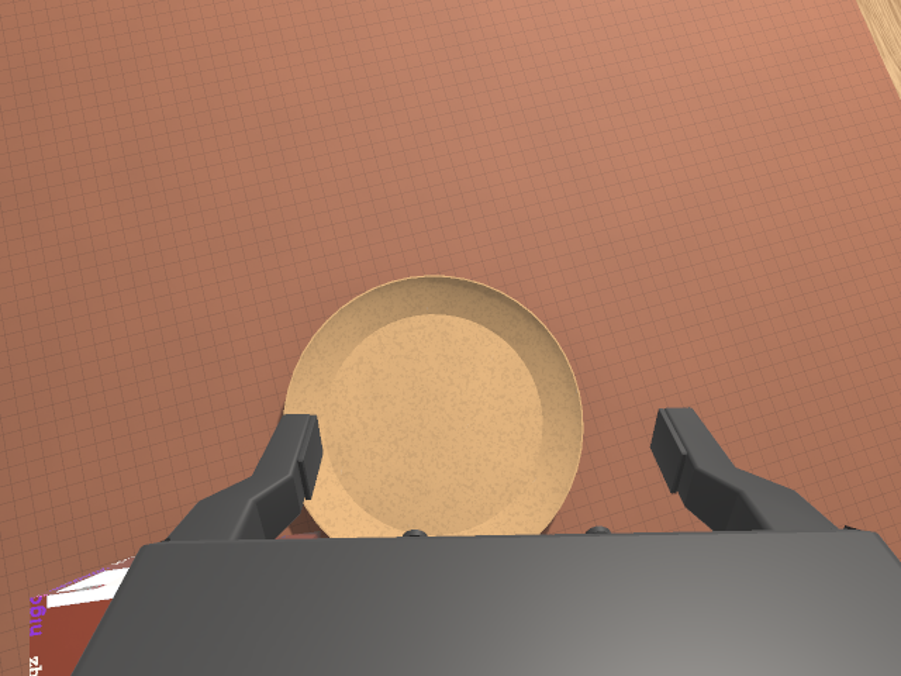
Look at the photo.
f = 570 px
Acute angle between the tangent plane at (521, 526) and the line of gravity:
54 deg
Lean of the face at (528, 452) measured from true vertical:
90 deg
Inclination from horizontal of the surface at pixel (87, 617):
0 deg
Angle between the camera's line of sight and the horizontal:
79 deg
